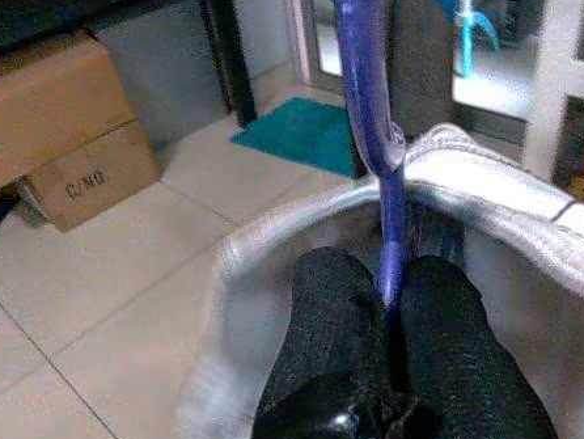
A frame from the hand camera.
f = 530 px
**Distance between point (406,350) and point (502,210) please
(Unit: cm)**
Best guess: 3.4 centimeters.

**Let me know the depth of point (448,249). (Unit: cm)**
It's about 11.4 centimeters away.

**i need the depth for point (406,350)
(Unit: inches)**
Depth: 2.9 inches.

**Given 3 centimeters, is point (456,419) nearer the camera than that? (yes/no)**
no

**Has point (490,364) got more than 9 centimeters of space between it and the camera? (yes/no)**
no

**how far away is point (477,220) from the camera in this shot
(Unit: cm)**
Estimated at 9.4 centimeters.

